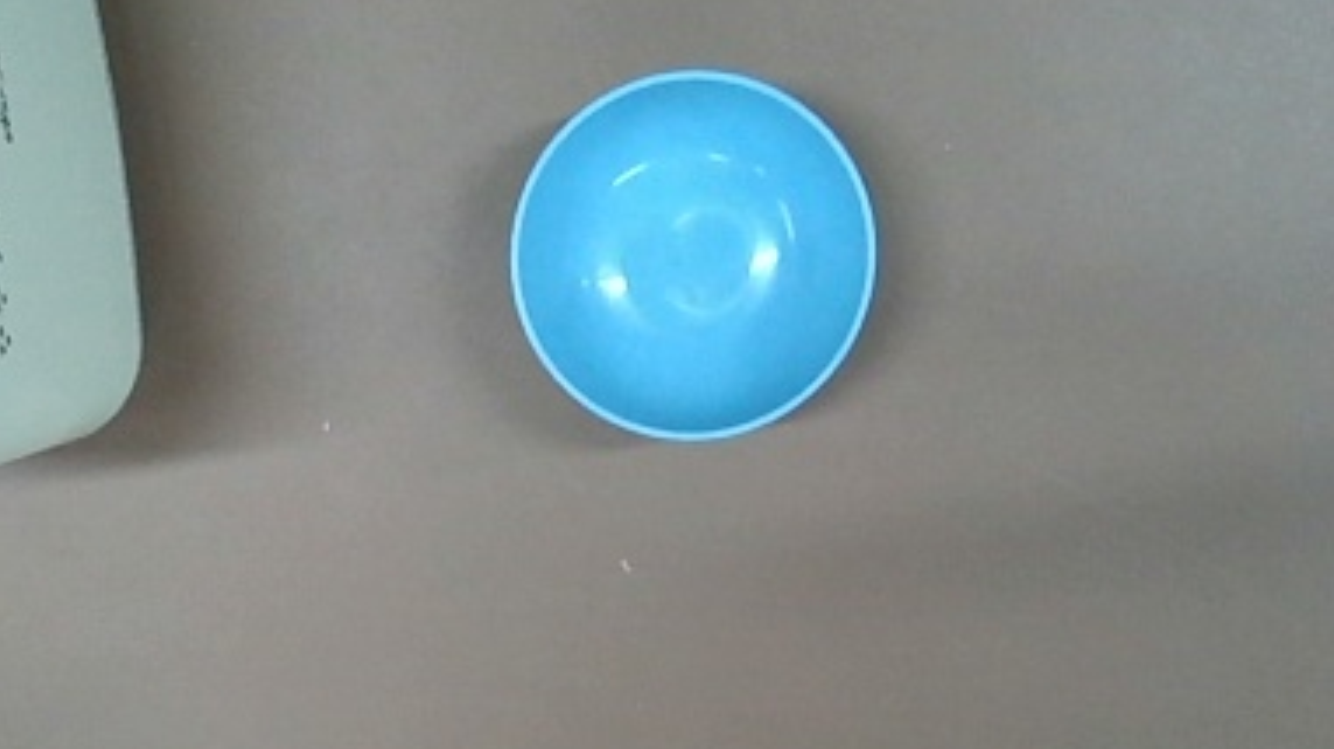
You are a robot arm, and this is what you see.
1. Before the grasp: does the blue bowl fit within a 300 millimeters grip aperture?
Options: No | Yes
Yes
